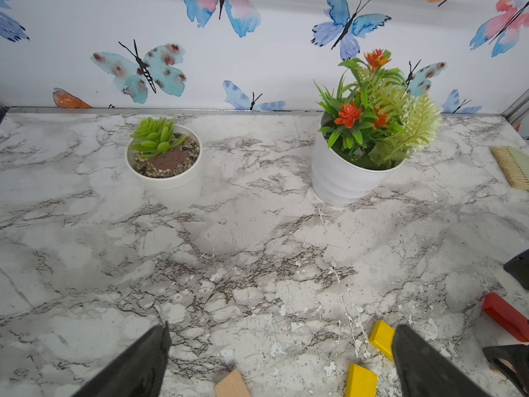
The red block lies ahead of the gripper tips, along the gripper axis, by 17 centimetres.
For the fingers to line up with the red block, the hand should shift 32 centimetres to the right.
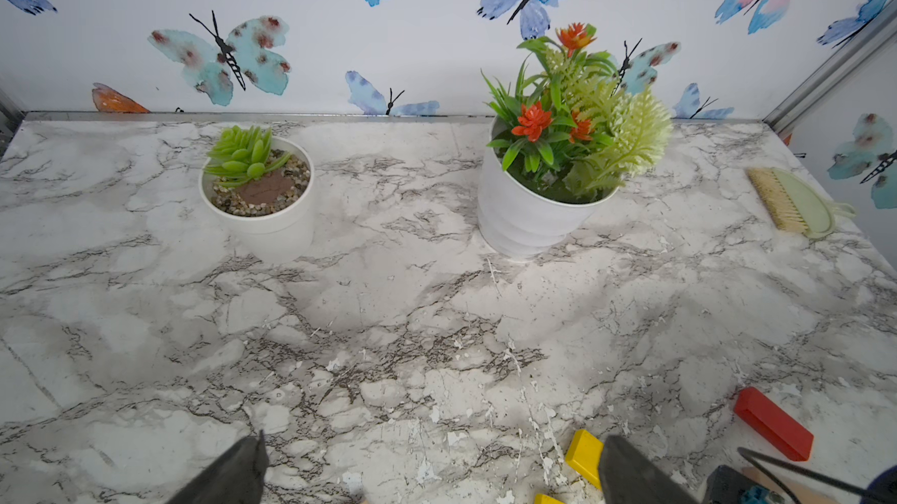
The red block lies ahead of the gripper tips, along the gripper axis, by 17 centimetres.
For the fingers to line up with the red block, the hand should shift 32 centimetres to the right.
